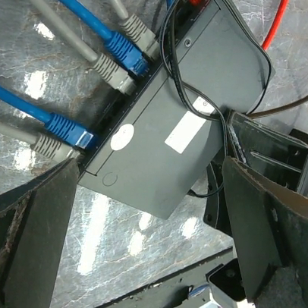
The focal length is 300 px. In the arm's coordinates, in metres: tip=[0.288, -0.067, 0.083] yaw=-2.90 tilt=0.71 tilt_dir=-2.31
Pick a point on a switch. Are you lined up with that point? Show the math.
Switch: at (170, 103)
Spot straight below the gripper: (84, 110)
Gap right in the picture ≈ 0.050 m
Gap up in the picture ≈ 0.003 m
Picture right, in the arm's axes = (cos(yaw), sin(yaw)) = (cos(-2.90), sin(-2.90)) = (-0.971, -0.239)
Picture up, in the arm's axes = (-sin(yaw), cos(yaw)) = (0.239, -0.971)
Move = gap right × picture right + gap up × picture up = 0.050 × (-0.971, -0.239) + 0.003 × (0.239, -0.971) = (-0.048, -0.015) m
Target = tip + move = (0.288, -0.067) + (-0.048, -0.015) = (0.240, -0.082) m
Distance to move = √((-0.048)² + (-0.015)²) = 0.050 m
Lined up (within 0.02 m)? 0.050 ≥ 0.02, so no
